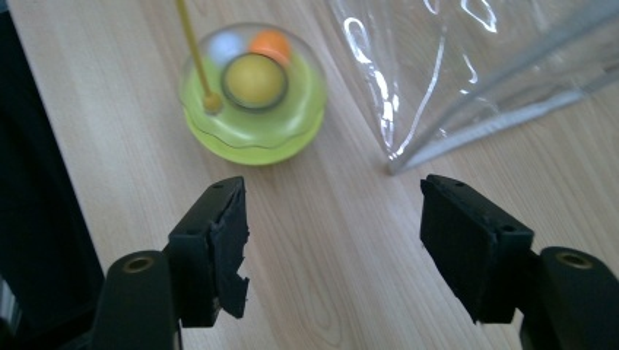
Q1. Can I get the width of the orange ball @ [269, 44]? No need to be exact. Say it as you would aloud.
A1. Two centimetres.

